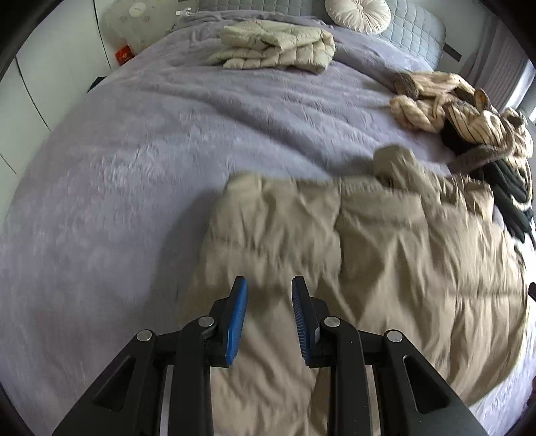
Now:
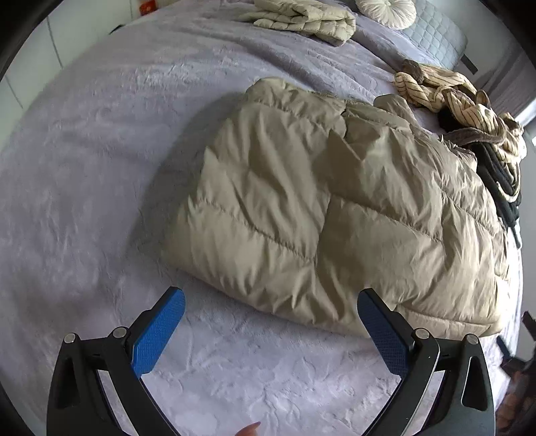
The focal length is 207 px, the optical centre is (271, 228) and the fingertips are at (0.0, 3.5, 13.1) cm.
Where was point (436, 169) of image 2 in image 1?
[452, 279]
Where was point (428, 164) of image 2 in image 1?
[443, 277]
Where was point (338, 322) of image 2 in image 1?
out of view
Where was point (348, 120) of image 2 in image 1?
[344, 235]
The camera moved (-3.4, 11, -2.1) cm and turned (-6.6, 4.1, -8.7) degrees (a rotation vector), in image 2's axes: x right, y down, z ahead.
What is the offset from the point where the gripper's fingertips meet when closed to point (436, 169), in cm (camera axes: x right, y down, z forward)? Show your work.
Match in image 1: (452, 279)
Lens distortion: too large to triangulate
Depth ≈ 15.6 cm
Right of the camera ≈ 17.0 cm
Down from the camera ≈ -6.0 cm
Offset = (right, down, depth) − fingertips = (17.0, -6.0, 15.6) − (0.0, 3.5, 13.1) = (17.0, -9.5, 2.5) cm
Would the fingertips close on that exact spot? no
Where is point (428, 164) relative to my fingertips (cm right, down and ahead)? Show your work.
Match in image 1: (443, 277)
Lens distortion: too large to triangulate
Depth ≈ 15.7 cm
Right of the camera ≈ 15.9 cm
Down from the camera ≈ -6.4 cm
Offset = (right, down, depth) − fingertips = (15.9, -6.4, 15.7) − (0.0, 3.5, 13.1) = (15.9, -9.9, 2.6) cm
Would the fingertips close on that exact spot? no
